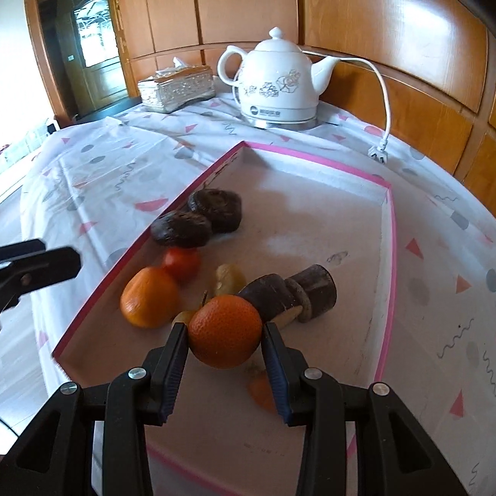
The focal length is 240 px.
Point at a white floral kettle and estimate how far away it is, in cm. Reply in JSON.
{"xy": [279, 85], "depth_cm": 28.3}
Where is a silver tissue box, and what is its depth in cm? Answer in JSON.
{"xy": [173, 88], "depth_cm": 42.9}
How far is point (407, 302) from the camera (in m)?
0.16
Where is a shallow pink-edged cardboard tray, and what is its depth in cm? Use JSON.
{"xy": [308, 209], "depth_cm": 21.8}
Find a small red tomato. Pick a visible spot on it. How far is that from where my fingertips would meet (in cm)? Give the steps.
Where the fingertips would meet: at (225, 330), depth ≈ 12.9 cm
Small red tomato: at (181, 262), depth ≈ 16.4 cm
Forward = object depth - fingertip depth = 16.4 - 12.9 = 3.5 cm
Right of the fingertips ≈ -3.1 cm
Down from the fingertips ≈ -3.9 cm
Distance = √(forward² + right² + down²) = √(3.5² + (-3.1)² + (-3.9)²) = 6.1 cm
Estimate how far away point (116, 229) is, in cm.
22.6
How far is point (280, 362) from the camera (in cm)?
8.3
